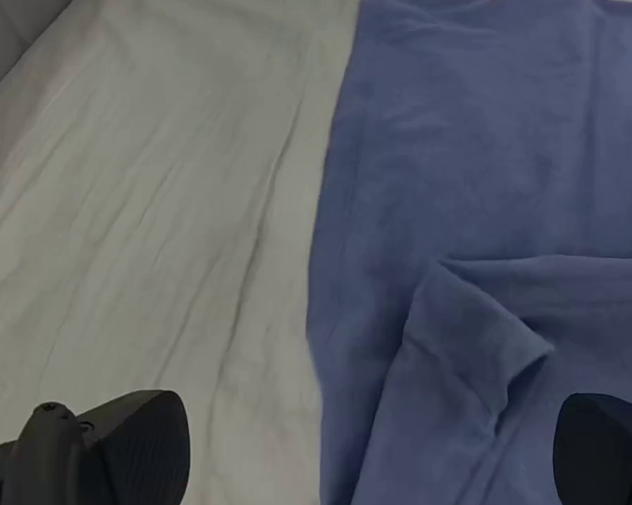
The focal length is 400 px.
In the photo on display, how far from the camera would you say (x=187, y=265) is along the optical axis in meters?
0.220

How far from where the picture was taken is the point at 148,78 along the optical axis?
323 millimetres

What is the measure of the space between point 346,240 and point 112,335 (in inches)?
5.69

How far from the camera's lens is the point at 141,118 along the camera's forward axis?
0.971ft

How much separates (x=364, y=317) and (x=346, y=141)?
10.6 cm

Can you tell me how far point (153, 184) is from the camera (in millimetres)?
257

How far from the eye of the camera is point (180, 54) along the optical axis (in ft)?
1.069

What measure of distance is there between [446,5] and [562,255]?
0.737 feet

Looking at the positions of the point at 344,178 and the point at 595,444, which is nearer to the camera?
the point at 595,444

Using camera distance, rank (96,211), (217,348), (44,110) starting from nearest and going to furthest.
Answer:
(217,348), (96,211), (44,110)

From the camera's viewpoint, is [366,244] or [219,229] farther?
[219,229]

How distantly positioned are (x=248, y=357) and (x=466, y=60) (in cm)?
23.1

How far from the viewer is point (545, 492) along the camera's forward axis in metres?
0.126

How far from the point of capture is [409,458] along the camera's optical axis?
0.484ft

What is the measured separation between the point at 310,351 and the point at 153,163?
0.177m

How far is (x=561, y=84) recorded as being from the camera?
0.211 metres

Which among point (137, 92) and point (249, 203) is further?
point (137, 92)

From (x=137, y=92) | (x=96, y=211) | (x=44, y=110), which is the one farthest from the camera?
(x=44, y=110)

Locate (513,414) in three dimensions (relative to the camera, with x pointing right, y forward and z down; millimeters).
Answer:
(78, 143, 69)

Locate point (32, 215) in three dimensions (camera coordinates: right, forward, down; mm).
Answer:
(-239, 285, -24)

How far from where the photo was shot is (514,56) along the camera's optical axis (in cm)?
23.0

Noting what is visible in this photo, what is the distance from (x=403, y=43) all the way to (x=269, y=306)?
0.206m

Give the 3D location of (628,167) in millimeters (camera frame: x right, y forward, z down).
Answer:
(176, 176, -45)
